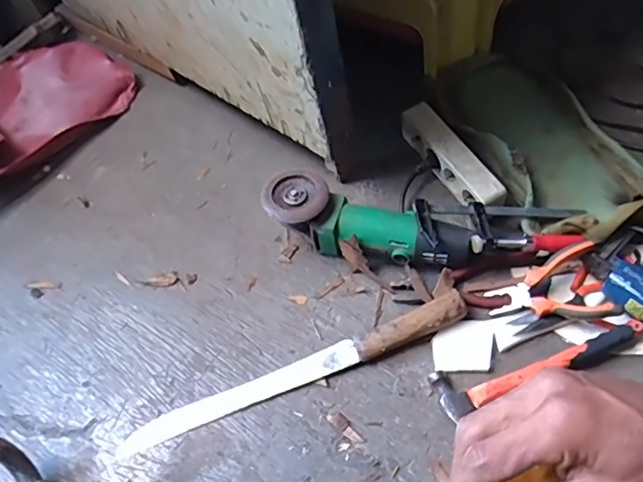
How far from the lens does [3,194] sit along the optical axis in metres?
0.871

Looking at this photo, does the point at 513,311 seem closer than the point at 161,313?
Yes

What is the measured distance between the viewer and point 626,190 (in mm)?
749

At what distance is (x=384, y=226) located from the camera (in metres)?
0.695

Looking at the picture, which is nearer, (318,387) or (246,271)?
(318,387)

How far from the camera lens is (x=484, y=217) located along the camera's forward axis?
2.314ft

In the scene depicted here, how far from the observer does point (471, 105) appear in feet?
2.682

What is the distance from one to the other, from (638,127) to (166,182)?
0.722 metres

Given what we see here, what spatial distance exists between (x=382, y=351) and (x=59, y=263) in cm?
46.2

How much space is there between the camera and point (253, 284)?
2.446ft

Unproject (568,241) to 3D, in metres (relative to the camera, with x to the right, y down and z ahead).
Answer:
(0.323, 0.000, 0.680)

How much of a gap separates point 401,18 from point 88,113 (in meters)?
0.498

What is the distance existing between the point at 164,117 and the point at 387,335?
511 mm

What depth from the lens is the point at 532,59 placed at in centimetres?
82.1

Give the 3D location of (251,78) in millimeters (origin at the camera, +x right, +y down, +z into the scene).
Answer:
(-86, -208, 745)

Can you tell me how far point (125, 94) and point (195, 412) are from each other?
0.542 metres

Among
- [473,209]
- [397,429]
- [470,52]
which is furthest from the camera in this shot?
[470,52]

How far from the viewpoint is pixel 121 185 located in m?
0.863

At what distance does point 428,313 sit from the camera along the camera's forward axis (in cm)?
65.9

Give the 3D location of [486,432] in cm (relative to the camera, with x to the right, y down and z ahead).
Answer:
(8.8, 10.2, 27.6)

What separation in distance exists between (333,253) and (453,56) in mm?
344

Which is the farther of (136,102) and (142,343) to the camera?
(136,102)

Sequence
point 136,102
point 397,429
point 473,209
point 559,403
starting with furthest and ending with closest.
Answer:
point 136,102 > point 473,209 > point 397,429 > point 559,403
